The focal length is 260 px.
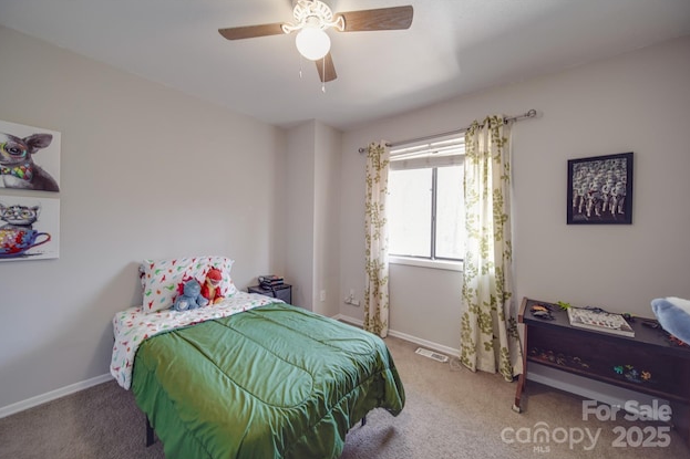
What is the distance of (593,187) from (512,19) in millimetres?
1302

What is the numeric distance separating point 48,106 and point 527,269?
3.83 meters

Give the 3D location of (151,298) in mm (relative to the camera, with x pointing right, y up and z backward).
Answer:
(-1553, -551, -2044)

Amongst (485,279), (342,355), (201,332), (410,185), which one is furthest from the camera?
(410,185)

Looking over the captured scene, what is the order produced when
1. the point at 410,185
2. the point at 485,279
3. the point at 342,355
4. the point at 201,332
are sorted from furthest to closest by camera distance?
the point at 410,185
the point at 485,279
the point at 201,332
the point at 342,355

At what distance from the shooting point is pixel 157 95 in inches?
89.3

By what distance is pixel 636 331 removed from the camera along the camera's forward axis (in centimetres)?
159

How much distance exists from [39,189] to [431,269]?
3231mm

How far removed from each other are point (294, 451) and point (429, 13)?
232cm

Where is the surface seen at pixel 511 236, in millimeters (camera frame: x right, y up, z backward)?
(1434, -57, -2234)

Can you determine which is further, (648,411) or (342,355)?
(648,411)

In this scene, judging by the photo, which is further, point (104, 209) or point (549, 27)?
point (104, 209)

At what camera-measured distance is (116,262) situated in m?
2.07

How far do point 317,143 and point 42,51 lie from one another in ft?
7.22

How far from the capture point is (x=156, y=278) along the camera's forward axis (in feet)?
6.87

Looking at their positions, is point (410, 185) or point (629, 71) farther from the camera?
point (410, 185)

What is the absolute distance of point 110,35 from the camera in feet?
5.52

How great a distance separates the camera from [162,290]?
209 cm

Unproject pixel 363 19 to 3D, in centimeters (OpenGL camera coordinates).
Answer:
(9, 103, -126)

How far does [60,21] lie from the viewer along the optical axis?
157 cm

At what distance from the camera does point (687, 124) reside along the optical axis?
1.65m

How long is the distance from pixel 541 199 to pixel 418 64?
1.47 meters

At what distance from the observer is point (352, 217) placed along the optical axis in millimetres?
3325
